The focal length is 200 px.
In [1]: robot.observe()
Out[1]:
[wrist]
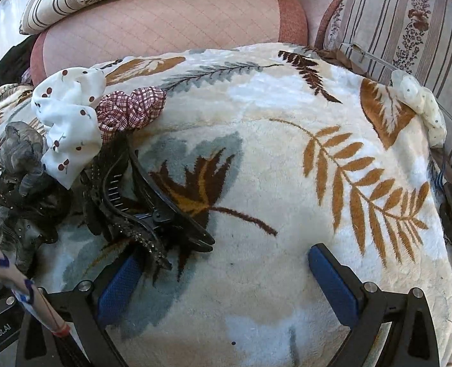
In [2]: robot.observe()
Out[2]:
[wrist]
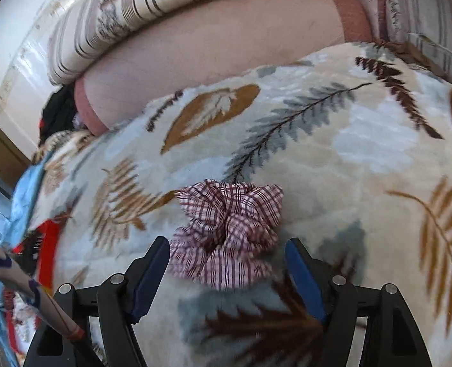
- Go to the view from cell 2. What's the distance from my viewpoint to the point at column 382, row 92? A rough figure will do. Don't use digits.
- One hundred seventy-three millimetres
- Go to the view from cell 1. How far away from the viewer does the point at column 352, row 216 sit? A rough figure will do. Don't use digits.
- One hundred seventeen millimetres
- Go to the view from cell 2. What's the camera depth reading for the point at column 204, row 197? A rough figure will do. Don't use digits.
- One hundred twenty-one millimetres
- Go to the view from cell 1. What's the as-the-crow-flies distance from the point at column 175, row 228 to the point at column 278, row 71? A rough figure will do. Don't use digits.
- Two hundred seventy millimetres
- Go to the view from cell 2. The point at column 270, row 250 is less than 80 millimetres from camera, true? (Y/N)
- N
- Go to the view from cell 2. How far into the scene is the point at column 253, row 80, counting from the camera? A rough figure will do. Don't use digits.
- Two hundred ninety millimetres
